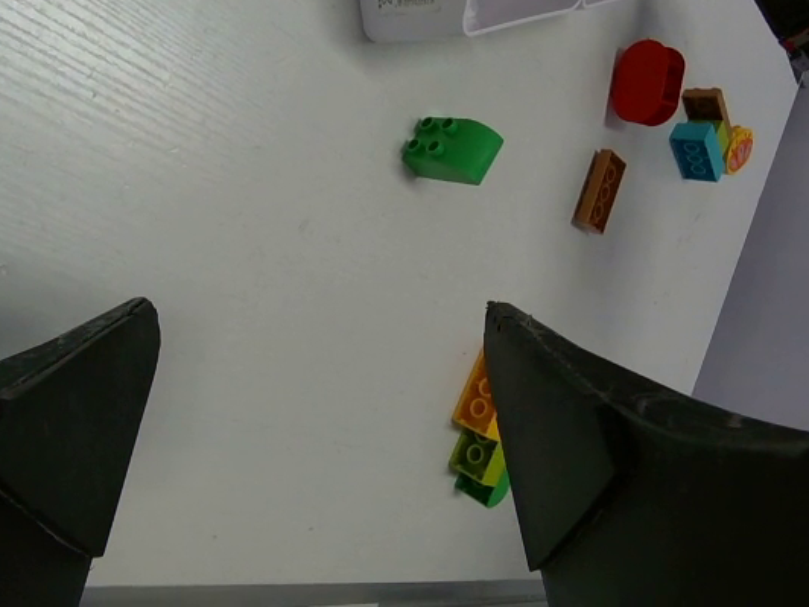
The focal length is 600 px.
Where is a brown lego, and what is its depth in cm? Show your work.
Location: (605, 172)
Opposite edges: (587, 230), (613, 152)
Size in pixels = √((613 − 587)² + (230 − 152)²) = 82 px
True size ≈ 6.9 cm
Depth = focal length × true size / size in pixels = 600 × 6.9 / 82 = 50.5 cm
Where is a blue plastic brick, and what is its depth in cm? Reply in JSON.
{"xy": [694, 142], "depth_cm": 55.2}
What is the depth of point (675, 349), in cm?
67.6
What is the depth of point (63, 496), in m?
0.10
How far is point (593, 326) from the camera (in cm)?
54.2
